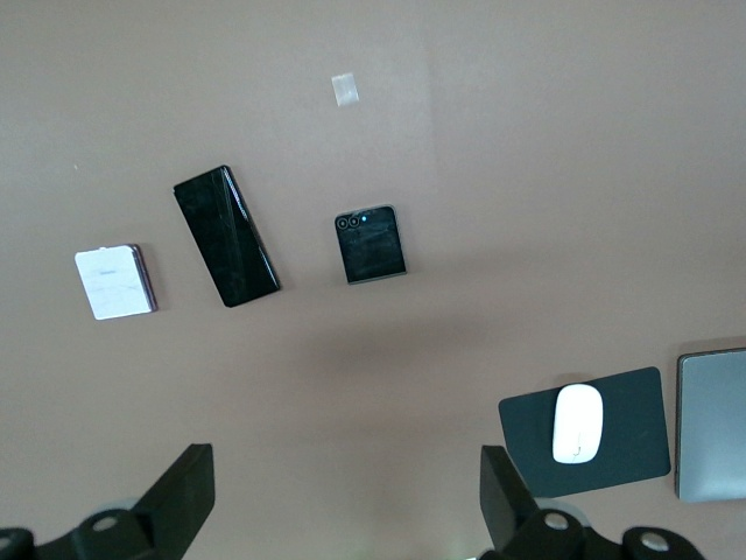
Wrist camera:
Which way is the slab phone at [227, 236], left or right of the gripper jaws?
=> left
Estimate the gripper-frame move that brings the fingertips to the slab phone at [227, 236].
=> left by 167 mm, then up by 87 mm, then forward by 380 mm
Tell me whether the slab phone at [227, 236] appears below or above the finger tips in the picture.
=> above
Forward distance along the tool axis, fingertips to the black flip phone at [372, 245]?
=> 377 mm
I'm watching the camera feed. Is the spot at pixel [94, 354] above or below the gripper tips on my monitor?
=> above
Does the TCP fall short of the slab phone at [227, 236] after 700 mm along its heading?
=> nope
